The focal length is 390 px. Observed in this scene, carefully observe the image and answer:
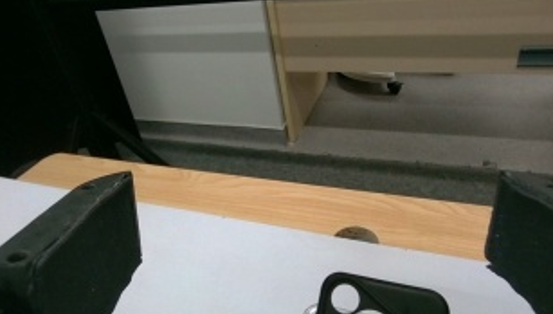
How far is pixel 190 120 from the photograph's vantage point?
1.818 metres

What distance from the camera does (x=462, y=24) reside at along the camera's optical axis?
47.42 inches

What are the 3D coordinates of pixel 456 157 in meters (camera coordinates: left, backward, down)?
(-0.679, -1.469, 0.003)

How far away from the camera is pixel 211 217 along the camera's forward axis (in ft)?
1.485

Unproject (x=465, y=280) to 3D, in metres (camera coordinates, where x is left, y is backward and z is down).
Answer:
(-0.165, -0.337, 0.107)

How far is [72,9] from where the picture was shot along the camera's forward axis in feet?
4.335

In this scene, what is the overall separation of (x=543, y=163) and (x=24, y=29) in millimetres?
1891

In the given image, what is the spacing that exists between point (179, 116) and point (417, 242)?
1567 millimetres

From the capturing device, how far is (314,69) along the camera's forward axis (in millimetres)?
1484

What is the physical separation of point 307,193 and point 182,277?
0.182 m

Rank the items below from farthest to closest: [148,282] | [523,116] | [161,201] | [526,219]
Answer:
[523,116] → [161,201] → [148,282] → [526,219]

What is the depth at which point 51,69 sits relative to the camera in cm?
148.4

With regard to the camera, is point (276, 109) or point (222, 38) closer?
point (222, 38)

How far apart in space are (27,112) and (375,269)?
1513 mm

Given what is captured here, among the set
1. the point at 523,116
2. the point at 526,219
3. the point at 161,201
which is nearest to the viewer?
the point at 526,219

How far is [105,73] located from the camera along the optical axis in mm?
1473

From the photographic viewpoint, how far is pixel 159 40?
1.610 metres

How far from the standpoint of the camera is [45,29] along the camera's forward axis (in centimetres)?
136.2

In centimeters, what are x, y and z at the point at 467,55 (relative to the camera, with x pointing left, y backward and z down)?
(-61.4, -125.3, -32.7)

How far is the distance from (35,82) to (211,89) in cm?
65.6

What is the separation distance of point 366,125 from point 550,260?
1.703 m

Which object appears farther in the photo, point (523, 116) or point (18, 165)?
point (523, 116)

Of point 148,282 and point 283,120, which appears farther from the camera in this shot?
point 283,120
